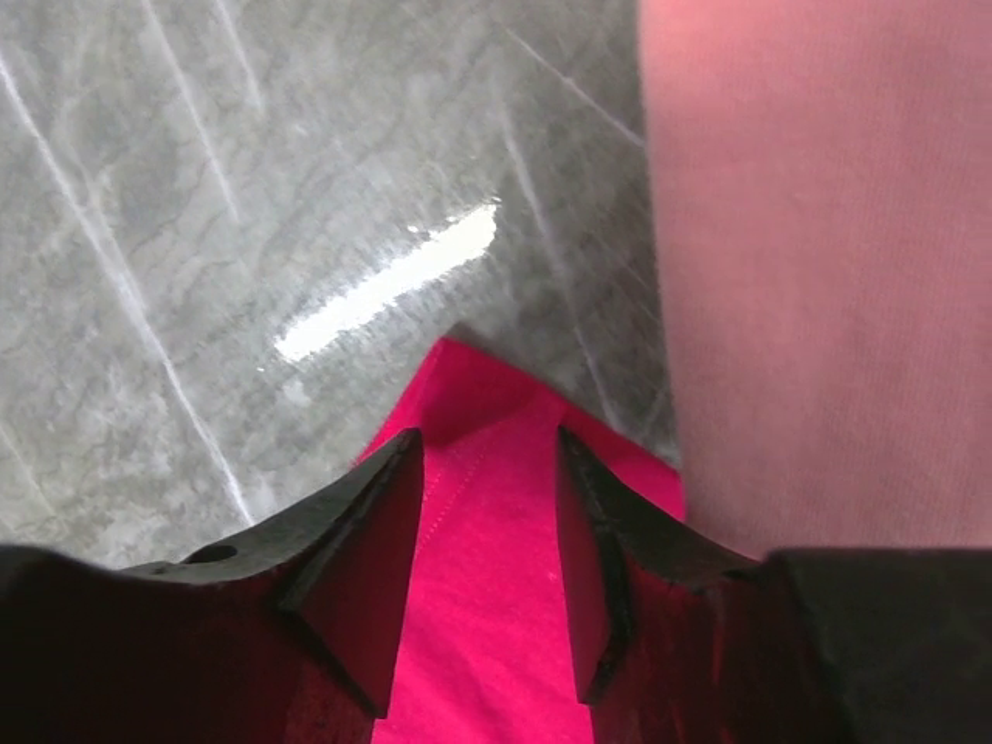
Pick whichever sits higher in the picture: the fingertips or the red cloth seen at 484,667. the fingertips
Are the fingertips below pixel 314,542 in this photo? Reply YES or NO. NO
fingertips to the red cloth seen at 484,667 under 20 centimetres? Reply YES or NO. YES
